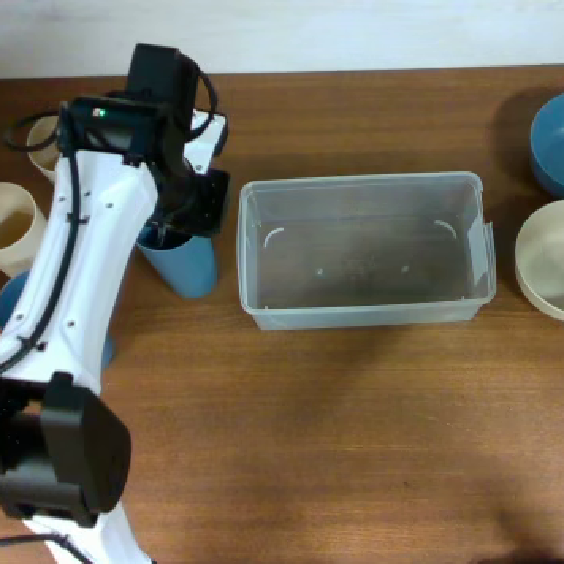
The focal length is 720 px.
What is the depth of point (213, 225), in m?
0.714
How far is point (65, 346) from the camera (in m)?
0.459
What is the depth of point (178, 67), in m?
0.630
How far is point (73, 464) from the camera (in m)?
0.458
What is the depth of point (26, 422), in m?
0.505
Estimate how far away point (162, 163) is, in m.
0.566
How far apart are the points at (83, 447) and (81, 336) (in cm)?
7.1
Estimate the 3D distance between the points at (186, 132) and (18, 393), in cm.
28.9
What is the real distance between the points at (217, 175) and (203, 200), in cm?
2.9
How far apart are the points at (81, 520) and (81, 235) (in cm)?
19.7
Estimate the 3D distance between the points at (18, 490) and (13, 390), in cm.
7.3
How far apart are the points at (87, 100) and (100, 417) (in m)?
0.244
